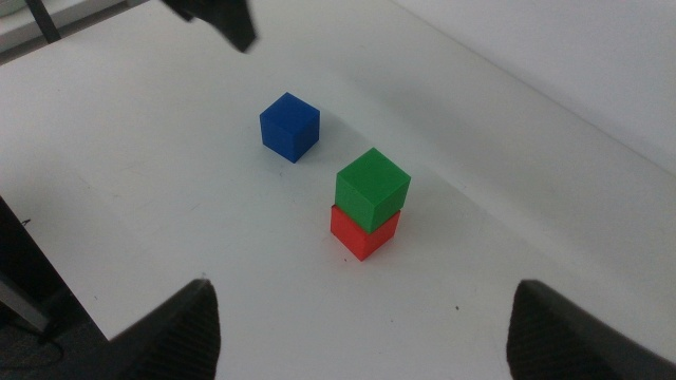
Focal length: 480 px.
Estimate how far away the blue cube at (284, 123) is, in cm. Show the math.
Actual size ≈ 7.0 cm
Opposite edges: (265, 111), (314, 142)
Apparent size = sqrt((314 - 265)^2 + (142 - 111)^2) = 58 px
Distance from the camera = focal length * actual size / apparent size = 480 * 7.0 / 58 = 57.9 cm
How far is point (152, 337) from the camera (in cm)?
8.6
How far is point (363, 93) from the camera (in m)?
0.64
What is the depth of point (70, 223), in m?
0.51
